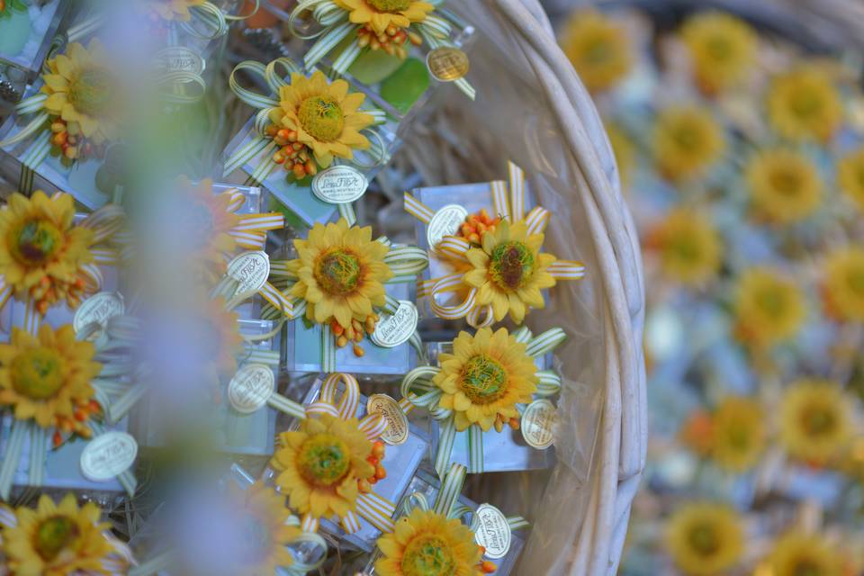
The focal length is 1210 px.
* **distance from camera to the oval paper tag at x=108, y=456:** 45.6 cm
* **the sunflower decoration at x=82, y=101 camera depth:** 47.6 cm
* **the orange berry cluster at x=388, y=40 camera distance:** 51.3 cm
* **the oval paper tag at x=108, y=456 to the artificial sunflower head at x=341, y=276 dist:** 11.2 cm
* **the artificial sunflower head at x=341, y=276 depth value:** 47.9 cm
* **the striped ribbon bow at x=458, y=247 range from camera:** 50.4 cm
